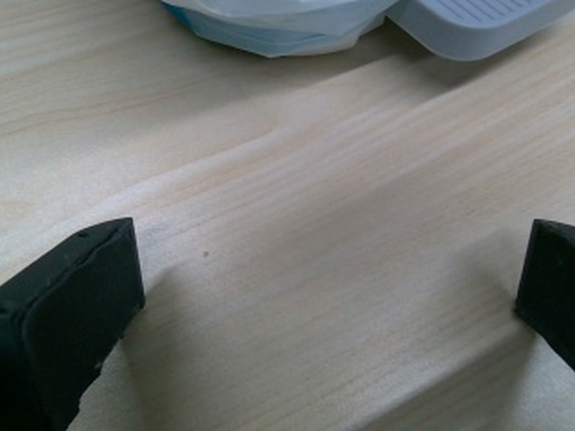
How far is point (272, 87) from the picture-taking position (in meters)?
0.126

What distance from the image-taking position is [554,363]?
8.9 cm

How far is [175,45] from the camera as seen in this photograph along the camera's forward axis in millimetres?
135

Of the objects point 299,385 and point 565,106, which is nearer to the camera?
point 299,385

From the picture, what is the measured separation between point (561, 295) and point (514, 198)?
0.043m

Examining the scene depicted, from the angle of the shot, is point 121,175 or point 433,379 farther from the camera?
point 121,175

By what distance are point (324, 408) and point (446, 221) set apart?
0.058 m

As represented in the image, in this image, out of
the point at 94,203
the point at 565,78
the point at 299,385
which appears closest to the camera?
the point at 299,385

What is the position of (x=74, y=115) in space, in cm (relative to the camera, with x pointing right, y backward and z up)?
(-6.6, -12.1, 3.1)

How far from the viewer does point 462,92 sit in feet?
0.414

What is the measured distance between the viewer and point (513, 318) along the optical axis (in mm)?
94

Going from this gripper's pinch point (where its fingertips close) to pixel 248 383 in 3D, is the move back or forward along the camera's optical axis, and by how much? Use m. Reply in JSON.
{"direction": "back", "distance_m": 0.025}

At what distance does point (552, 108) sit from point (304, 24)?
0.087 meters

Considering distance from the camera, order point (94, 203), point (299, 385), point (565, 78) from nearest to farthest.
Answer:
point (299, 385) → point (94, 203) → point (565, 78)

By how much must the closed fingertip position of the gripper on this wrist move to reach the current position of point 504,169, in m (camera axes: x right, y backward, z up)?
(0.052, 0.000, 0.021)

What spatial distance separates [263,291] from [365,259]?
0.028 m

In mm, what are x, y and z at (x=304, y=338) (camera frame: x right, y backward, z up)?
(4, -92, -29)

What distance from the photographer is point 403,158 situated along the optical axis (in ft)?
0.376

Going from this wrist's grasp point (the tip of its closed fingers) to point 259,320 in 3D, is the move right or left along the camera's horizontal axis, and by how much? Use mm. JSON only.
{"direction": "left", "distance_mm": 19}

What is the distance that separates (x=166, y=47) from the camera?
0.441 feet

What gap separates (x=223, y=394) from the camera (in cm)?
8.7

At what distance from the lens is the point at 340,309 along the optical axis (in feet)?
0.312

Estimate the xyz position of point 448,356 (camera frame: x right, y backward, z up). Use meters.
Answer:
(0.038, -0.090, -0.033)

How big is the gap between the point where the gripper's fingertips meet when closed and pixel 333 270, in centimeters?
1.5

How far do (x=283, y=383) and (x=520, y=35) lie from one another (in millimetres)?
111

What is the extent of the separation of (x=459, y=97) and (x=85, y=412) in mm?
135
